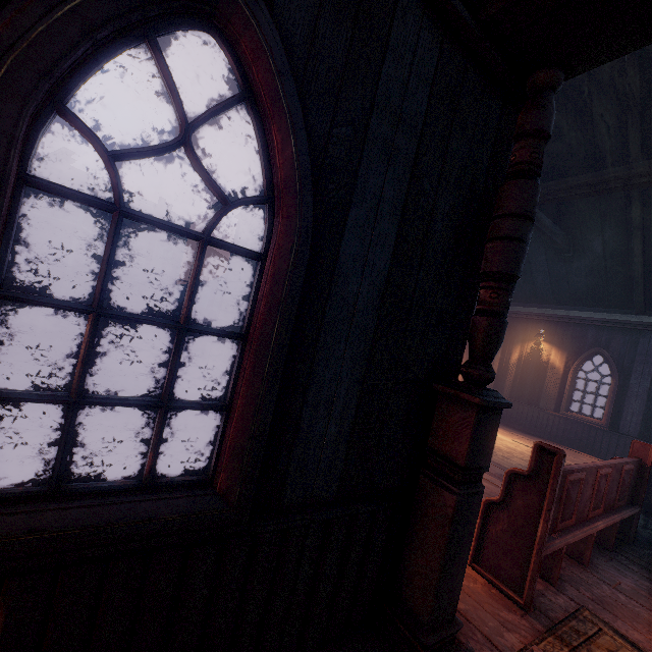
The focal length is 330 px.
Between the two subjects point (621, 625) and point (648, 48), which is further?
point (648, 48)

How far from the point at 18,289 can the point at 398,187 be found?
70.5ft

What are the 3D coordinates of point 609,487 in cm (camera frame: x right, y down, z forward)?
(320, 182, 367)

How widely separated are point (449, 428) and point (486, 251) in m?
1.17

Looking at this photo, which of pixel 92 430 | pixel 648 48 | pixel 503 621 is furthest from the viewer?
pixel 648 48

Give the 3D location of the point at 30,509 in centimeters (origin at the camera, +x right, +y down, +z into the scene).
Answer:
(-100, 62, 110)

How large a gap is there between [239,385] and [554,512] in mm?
3113

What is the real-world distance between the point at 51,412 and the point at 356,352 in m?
6.37

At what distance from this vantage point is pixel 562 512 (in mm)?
2965

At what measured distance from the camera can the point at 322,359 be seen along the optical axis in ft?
5.70

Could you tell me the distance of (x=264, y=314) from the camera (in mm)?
1466

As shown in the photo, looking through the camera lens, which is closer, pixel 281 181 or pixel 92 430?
pixel 281 181

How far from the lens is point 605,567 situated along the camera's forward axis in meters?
3.55

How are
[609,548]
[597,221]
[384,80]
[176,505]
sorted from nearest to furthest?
[176,505] → [384,80] → [609,548] → [597,221]

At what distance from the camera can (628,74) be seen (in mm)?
6676

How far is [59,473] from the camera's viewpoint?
1175 millimetres

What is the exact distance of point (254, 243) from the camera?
20.8 ft

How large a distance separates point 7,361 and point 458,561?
11.2m

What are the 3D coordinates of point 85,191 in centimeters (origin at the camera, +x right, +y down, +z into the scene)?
(-1259, -705, 1703)

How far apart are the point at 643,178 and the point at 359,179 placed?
22.1 feet

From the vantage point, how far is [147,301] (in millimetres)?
8555

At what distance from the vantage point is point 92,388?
7.87m

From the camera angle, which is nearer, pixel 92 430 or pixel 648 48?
pixel 92 430
